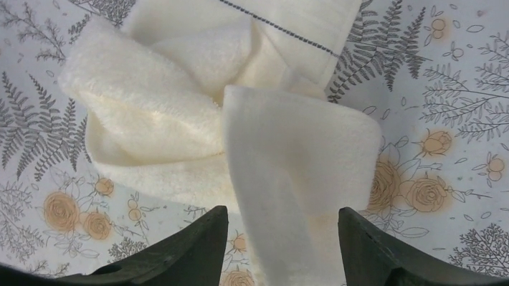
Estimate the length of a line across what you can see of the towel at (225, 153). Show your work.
Real size ≈ 17.4 cm
Edges: (89, 153), (377, 153)
Size in pixels = 377 − 89 = 288 px
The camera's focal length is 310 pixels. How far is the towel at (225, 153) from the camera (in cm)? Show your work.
Depth = focal length × real size ÷ size in pixels = 310 × 17.4 ÷ 288 = 18.7 cm
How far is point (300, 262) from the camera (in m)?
0.181
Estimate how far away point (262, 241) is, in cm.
17.2
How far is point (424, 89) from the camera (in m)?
0.227
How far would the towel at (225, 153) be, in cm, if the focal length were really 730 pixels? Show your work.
Depth = focal length × real size ÷ size in pixels = 730 × 17.4 ÷ 288 = 44.1 cm
